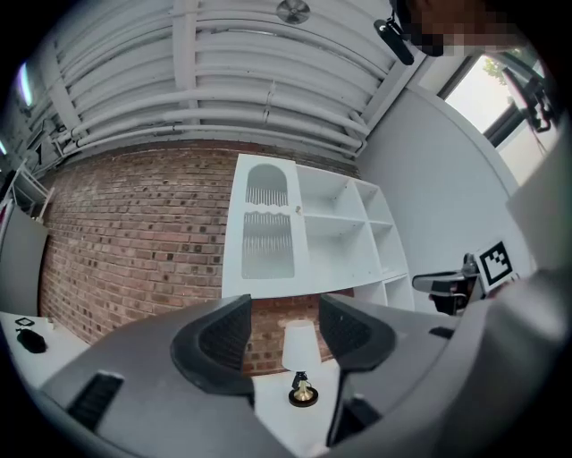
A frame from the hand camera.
Compute the depth of the surface at x=362, y=183 in camera coordinates. Tell me briefly.
Answer:
Looking through the camera, the surface at x=362, y=183 is about 0.855 metres away.
What's the range from the camera to the surface at x=352, y=179? Tell me briefly.
Answer:
From the lens, the surface at x=352, y=179 is about 0.836 metres away.
Going by depth from the camera, is the surface at x=315, y=128 the nearer one relative to the surface at x=278, y=147?
Answer:
yes
Is it the case that the surface at x=205, y=169 is closer to the camera than the surface at x=353, y=264?
Answer:
no
Roughly how far is the surface at x=353, y=264 from the surface at x=205, y=169 in the actual scene? Tell me briefly.
Answer:
Going straight from the surface at x=353, y=264 to the surface at x=205, y=169 covers 1.264 metres.
The surface at x=322, y=261 is how far from the camera? Tell me briefly.
Answer:
From the lens, the surface at x=322, y=261 is about 0.795 metres away.
